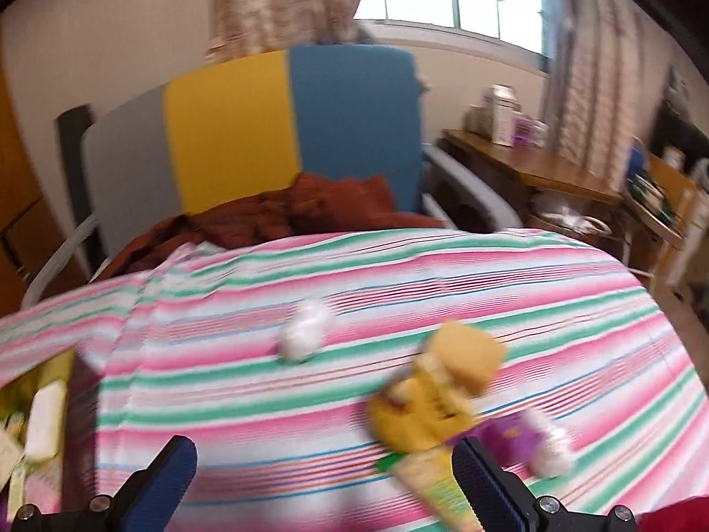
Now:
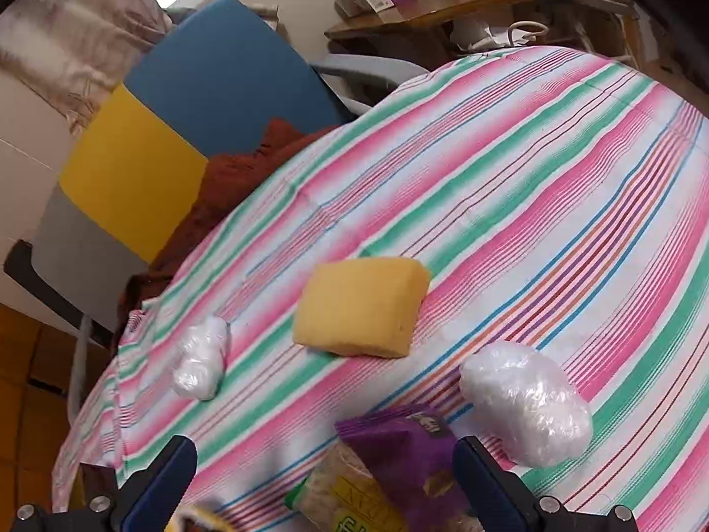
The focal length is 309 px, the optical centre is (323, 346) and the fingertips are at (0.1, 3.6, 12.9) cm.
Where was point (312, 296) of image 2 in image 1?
[447, 334]
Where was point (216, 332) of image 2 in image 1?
[331, 315]
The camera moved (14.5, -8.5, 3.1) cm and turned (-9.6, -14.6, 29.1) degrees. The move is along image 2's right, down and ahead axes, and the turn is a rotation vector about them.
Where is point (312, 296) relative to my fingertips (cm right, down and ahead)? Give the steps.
Same point in image 1: (447, 334)
Lens distortion: small
Without the rotation = (447, 334) rotated by (9.6, 14.6, -29.1) degrees = (514, 185)
Disparity in x = 514 - 312 = 202 px
Pixels from centre = 514 - 323 = 191 px
Depth = (focal length * move right - pixels from centre * move ahead) / disparity = (309 * 14.5 - 191 * 3.1) / 202 = (4480.5 - 592.1) / 202 = 3888.4 / 202 = 19.2 cm
Right of the camera = (x - centre x) * depth / focal length = (312 - 323) * 19.2 / 309 = -0.7 cm
Down from the camera = (y - centre y) * depth / focal length = (296 - 346) * 19.2 / 309 = -3.1 cm
From the fingertips = (right, down, depth) - fingertips = (-0.7, -3.1, 19.2) - (0.1, 3.6, 12.9) = (-0.8, -6.7, 6.3) cm
Is that point where the fingertips would close? no
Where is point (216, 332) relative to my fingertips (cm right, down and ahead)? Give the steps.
Same point in image 1: (331, 315)
Lens distortion: small
Without the rotation = (331, 315) rotated by (9.6, 14.6, -29.1) degrees = (379, 241)
Disparity in x = 379 - 216 = 163 px
Pixels from centre = 379 - 323 = 56 px
Depth = (focal length * move right - pixels from centre * move ahead) / disparity = (309 * 14.5 - 56 * 3.1) / 163 = (4480.5 - 173.6) / 163 = 4306.9 / 163 = 26.4 cm
Right of the camera ≈ -9.5 cm
Down from the camera ≈ -1.3 cm
From the fingertips = (right, down, depth) - fingertips = (-9.5, -1.3, 26.4) - (0.1, 3.6, 12.9) = (-9.6, -4.9, 13.5) cm
Is that point where the fingertips would close? no
